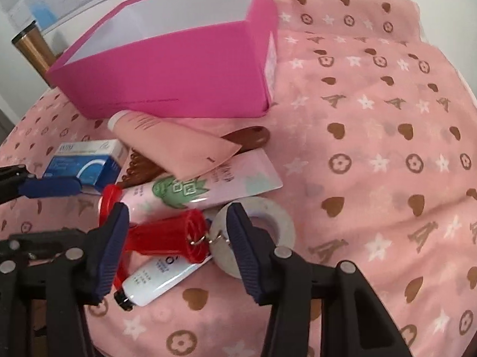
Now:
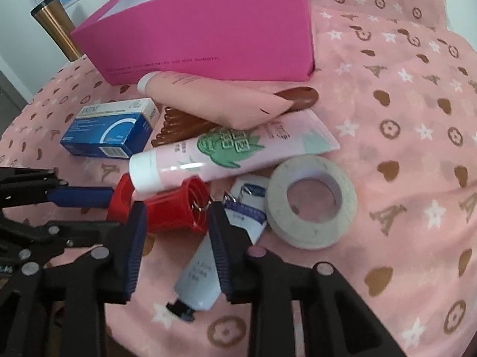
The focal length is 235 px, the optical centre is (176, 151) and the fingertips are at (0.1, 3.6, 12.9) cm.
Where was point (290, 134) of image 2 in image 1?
[235, 177]
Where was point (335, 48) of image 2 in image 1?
[295, 79]
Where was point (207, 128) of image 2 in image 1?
[163, 172]
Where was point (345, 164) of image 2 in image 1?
[288, 202]
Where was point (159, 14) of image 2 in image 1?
[123, 61]
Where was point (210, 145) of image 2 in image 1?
[163, 189]
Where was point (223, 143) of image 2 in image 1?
[174, 187]
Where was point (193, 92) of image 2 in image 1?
[151, 139]
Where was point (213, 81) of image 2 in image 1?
[170, 127]
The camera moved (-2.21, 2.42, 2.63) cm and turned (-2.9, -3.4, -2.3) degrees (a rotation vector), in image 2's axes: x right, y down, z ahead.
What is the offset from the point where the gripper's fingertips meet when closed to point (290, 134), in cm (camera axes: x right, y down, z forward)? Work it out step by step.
Match in image 1: (235, 177)
Lens distortion: too large to triangulate
Depth by eye ≈ 14.2 cm
Right of the camera ≈ 7.5 cm
Down from the camera ≈ -1.1 cm
Offset = (right, down, depth) − fingertips = (7.5, -1.1, 14.2) − (0.1, 3.6, 12.9) = (7.4, -4.7, 1.3) cm
Would the fingertips close on that exact spot? no
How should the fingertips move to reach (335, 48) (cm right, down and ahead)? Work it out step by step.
Match in image 1: (295, 79)
Lens distortion: too large to triangulate
Depth by eye ≈ 19.4 cm
Right of the camera ≈ 17.3 cm
Down from the camera ≈ -11.2 cm
Offset = (right, down, depth) − fingertips = (17.3, -11.2, 19.4) − (0.1, 3.6, 12.9) = (17.2, -14.8, 6.5) cm
Would the fingertips close on that exact spot? no
